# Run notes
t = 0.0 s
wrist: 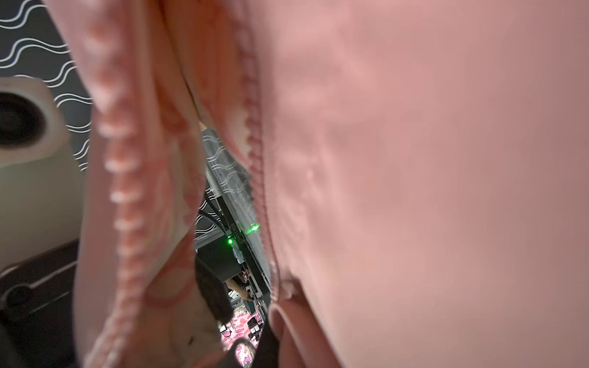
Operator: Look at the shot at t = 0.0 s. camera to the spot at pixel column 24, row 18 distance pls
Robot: Close to 339 mm.
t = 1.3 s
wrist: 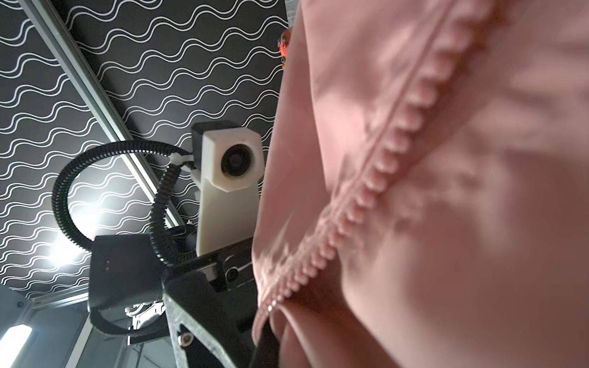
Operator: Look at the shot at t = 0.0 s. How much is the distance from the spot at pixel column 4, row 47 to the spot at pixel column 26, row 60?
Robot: Estimated: 24 mm.
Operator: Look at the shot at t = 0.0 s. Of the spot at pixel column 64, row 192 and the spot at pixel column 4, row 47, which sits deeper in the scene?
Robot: My answer is the spot at pixel column 4, row 47.
